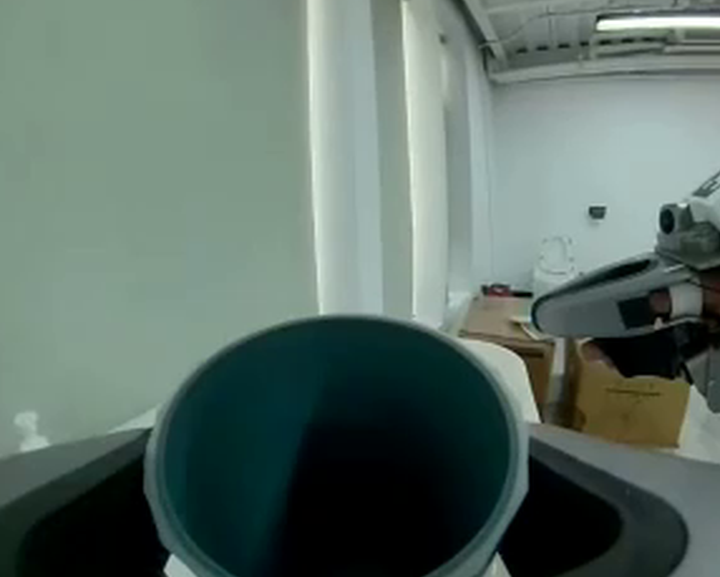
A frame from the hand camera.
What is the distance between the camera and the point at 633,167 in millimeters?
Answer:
Estimated at 3337 millimetres.
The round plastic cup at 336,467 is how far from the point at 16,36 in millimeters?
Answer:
Roughly 899 millimetres.
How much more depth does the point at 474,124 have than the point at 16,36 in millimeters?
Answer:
The gap is 2558 millimetres.
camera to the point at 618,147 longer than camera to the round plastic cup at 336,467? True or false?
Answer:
true
